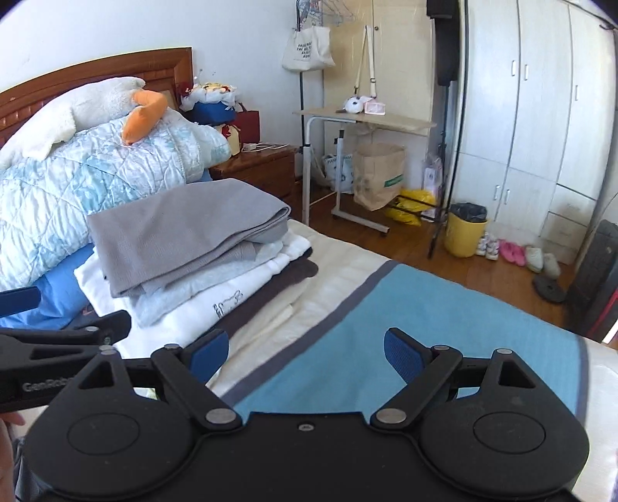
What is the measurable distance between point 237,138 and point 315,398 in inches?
42.62

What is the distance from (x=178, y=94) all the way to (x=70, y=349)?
3.959ft

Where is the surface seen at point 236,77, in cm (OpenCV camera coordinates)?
(-34.0, -97.7, 119.5)

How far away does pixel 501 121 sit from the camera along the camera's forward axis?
1139 millimetres

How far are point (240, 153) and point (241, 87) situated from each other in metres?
0.448

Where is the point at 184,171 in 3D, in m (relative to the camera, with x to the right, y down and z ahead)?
(-0.246, -0.206, 0.534)

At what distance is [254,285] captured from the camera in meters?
0.394

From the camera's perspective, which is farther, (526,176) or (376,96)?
(376,96)

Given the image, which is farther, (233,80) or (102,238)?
(233,80)

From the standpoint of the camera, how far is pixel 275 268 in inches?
16.35

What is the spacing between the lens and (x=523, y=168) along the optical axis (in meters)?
1.200

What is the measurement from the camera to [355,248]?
2.254ft

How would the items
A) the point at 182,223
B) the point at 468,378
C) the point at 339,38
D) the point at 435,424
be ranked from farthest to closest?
the point at 339,38 → the point at 182,223 → the point at 468,378 → the point at 435,424

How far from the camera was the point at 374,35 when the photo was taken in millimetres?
1301

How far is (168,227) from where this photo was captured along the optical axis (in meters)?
0.343

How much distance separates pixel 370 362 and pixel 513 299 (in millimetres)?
1118

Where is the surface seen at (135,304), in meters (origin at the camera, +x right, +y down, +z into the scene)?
(-0.204, 0.040, 0.306)

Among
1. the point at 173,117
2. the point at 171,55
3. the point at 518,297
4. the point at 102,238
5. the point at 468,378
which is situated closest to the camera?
the point at 468,378

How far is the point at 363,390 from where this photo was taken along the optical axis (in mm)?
383

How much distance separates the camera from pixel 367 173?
1.383 meters

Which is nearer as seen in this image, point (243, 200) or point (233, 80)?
point (243, 200)

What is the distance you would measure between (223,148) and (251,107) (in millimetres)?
932

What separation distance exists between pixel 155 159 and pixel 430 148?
1.579 meters
